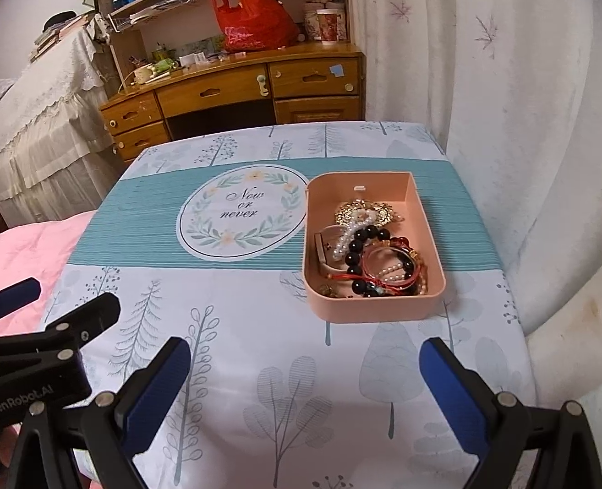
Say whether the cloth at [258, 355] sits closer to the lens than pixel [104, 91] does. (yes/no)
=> yes
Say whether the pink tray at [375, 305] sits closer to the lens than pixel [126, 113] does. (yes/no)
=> yes
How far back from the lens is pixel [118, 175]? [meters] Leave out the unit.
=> 1.244
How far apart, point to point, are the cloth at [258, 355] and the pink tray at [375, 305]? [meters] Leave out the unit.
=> 0.116
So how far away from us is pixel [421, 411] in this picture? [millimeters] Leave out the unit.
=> 190
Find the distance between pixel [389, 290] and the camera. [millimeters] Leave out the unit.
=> 247
